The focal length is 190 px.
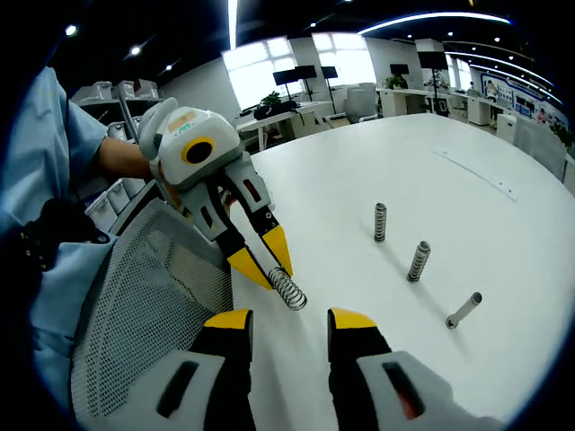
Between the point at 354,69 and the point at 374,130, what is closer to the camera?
the point at 374,130

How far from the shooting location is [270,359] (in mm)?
164

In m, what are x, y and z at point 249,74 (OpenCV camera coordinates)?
(-0.972, -3.430, 3.350)

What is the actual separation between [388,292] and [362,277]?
0.039m

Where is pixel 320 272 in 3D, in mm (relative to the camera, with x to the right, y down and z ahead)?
(38, 65, 239)

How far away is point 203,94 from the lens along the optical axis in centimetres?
335.8

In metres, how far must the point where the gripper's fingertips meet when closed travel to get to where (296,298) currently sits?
0.018

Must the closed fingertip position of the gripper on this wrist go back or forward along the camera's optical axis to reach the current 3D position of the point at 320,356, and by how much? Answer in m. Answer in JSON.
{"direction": "forward", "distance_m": 0.030}

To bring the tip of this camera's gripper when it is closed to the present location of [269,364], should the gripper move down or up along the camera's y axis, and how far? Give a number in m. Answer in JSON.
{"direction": "down", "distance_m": 0.090}

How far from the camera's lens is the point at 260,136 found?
196.9 centimetres

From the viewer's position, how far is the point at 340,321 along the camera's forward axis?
0.088 m

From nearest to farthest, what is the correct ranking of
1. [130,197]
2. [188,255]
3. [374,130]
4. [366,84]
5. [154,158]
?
[154,158], [188,255], [374,130], [130,197], [366,84]

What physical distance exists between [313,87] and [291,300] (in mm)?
4943

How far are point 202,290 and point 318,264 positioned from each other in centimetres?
18.7

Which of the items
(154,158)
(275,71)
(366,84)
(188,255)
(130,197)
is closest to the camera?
(154,158)

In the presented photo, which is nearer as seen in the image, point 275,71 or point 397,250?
point 397,250

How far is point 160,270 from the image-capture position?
0.217m

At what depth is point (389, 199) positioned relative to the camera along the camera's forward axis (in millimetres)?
308

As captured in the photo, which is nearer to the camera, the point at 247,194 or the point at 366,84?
the point at 247,194

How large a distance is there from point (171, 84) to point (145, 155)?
16.909 feet

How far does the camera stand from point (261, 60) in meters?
3.192

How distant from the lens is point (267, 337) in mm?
187

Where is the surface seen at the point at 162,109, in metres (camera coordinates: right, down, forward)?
(-0.113, -0.100, 0.115)

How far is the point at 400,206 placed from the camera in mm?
289

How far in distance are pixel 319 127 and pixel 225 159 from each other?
2.704 m

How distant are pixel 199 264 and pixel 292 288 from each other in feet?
0.682

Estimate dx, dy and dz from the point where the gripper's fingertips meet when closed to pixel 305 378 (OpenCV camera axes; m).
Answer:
(0.010, 0.093, 0.015)
